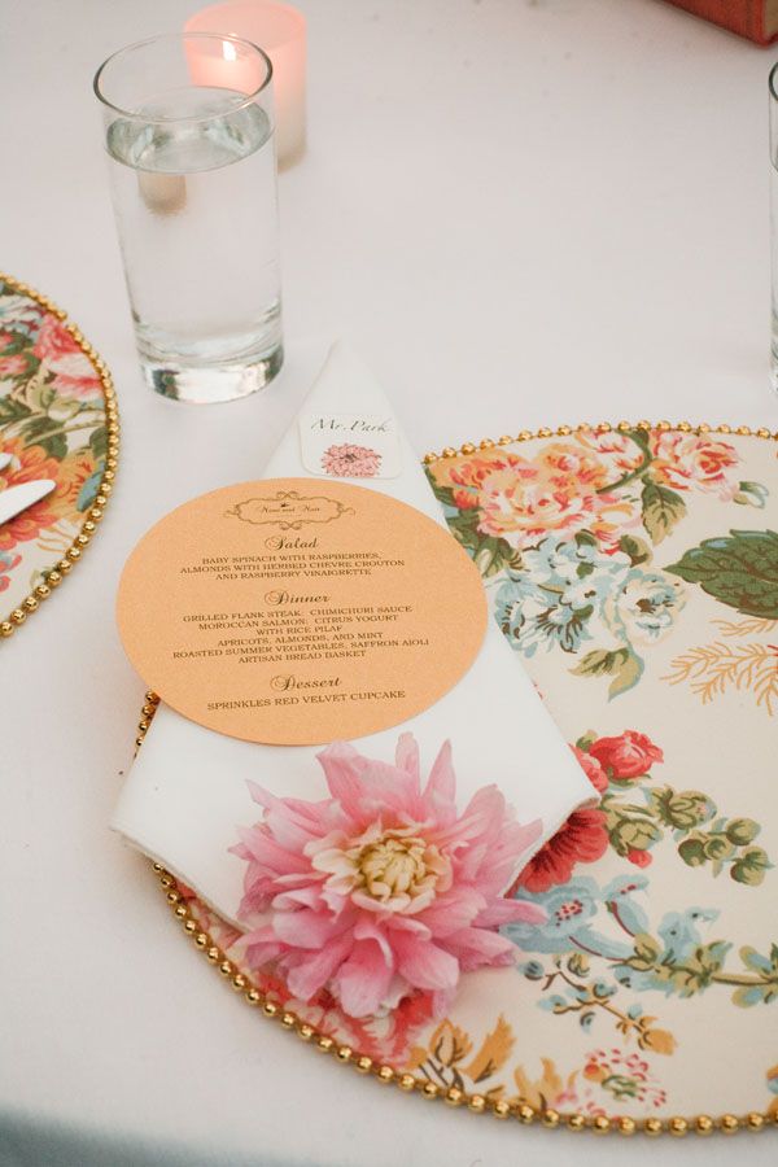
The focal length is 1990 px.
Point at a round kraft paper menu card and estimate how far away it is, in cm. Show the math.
Location: (300, 611)
Edge pixels: (118, 606), (484, 616)
Span in pixels = √((484 − 118)² + (616 − 606)²) = 366 px
Actual span ≈ 13.5 cm
Depth = focal length × actual span / span in pixels = 1990 × 13.5 / 366 = 73.4 cm
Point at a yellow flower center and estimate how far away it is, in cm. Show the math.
Location: (388, 870)
Edge pixels: (314, 864), (450, 875)
Span in pixels = √((450 − 314)² + (875 − 864)²) = 136 px
Actual span ≈ 4.3 cm
Depth = focal length × actual span / span in pixels = 1990 × 4.3 / 136 = 62.9 cm
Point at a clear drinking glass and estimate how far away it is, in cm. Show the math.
Location: (196, 209)
Edge pixels: (178, 35), (214, 401)
Span in pixels = √((214 − 178)² + (401 − 35)²) = 368 px
Actual span ≈ 15.5 cm
Depth = focal length × actual span / span in pixels = 1990 × 15.5 / 368 = 83.8 cm
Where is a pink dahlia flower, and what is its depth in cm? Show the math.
Location: (381, 882)
Edge pixels: (239, 910), (537, 835)
Span in pixels = √((537 − 239)² + (910 − 835)²) = 307 px
Actual span ≈ 9.7 cm
Depth = focal length × actual span / span in pixels = 1990 × 9.7 / 307 = 62.9 cm
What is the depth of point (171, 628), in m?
0.726
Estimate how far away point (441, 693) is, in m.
0.708
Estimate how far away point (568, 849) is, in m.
0.679
